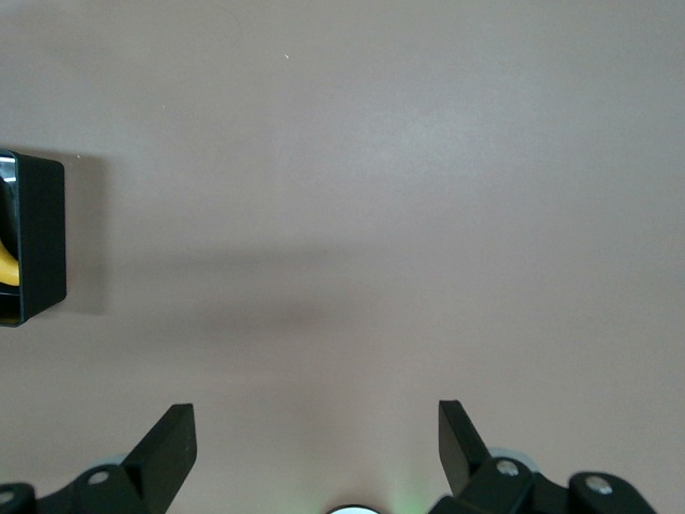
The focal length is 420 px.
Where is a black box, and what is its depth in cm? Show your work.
Pixel: (32, 195)
Edge pixels: (33, 156), (33, 316)
Size in pixels = 316 - 156 = 160 px
Actual size: about 22.5 cm
Depth = focal length * actual size / size in pixels = 420 * 22.5 / 160 = 59.1 cm
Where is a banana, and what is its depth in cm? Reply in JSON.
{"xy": [8, 262], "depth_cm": 62.1}
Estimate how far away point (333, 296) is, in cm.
65.5
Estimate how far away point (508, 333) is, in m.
0.656
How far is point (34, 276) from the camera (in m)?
0.583
